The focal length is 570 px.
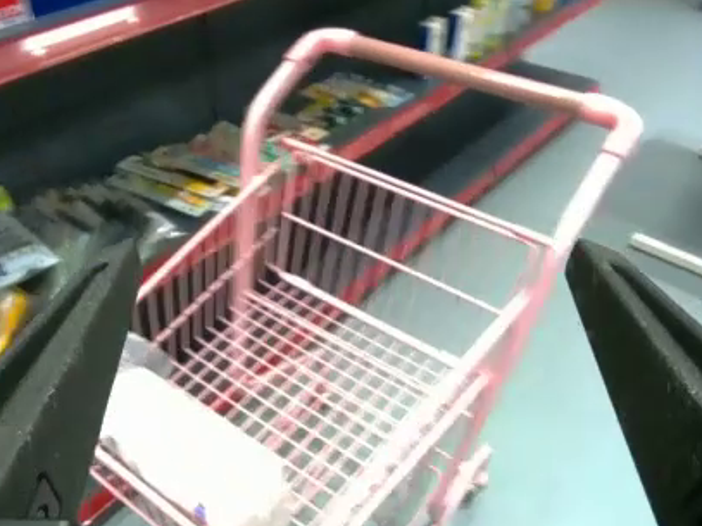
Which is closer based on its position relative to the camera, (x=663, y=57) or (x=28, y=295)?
(x=28, y=295)

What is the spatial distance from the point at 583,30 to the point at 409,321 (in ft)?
7.343

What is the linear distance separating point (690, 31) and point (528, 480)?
113.35 inches

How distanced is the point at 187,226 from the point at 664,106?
231.5cm

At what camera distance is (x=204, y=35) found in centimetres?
117.7

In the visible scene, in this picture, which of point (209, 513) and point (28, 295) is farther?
point (28, 295)

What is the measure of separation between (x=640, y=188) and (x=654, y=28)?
1.547 metres

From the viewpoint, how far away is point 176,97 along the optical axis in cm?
119.5

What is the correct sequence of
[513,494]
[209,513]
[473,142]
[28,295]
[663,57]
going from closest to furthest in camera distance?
1. [209,513]
2. [28,295]
3. [513,494]
4. [473,142]
5. [663,57]

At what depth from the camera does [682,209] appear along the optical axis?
201.8cm

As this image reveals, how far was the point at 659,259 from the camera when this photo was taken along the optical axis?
71.54 inches

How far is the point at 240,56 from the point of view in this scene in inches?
50.18

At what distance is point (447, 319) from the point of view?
64.32 inches

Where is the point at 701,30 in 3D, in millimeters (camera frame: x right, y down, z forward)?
(1837, -1230, 3162)

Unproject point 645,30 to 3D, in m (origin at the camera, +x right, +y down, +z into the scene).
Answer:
(1.538, -1.224, 3.124)

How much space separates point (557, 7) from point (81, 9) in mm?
1640

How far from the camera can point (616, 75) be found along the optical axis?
2729 millimetres

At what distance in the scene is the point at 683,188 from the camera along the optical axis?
6.928ft

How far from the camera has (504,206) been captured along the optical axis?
199.4 centimetres

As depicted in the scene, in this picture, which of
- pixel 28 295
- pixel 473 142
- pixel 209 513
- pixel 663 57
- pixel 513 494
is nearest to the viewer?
pixel 209 513

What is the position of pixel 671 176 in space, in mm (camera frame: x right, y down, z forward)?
(1162, -312, 2162)

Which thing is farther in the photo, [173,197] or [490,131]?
[490,131]

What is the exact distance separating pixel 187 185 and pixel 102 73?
25.8 centimetres
